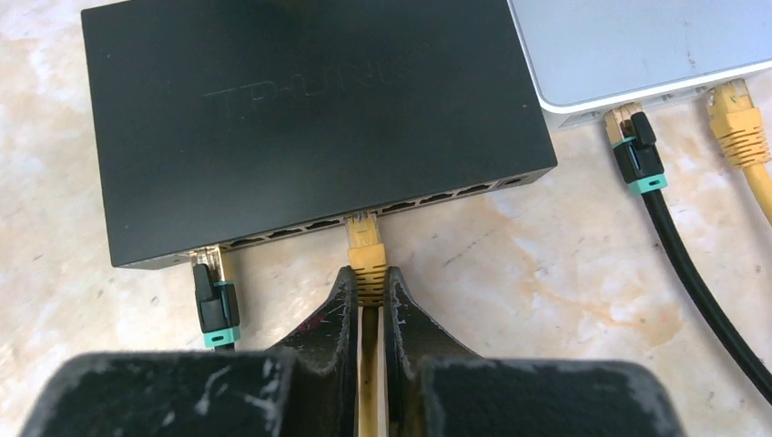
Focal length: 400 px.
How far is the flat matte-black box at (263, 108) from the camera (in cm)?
14.4
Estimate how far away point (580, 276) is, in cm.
15.6
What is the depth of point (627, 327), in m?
0.153
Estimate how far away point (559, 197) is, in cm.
16.1
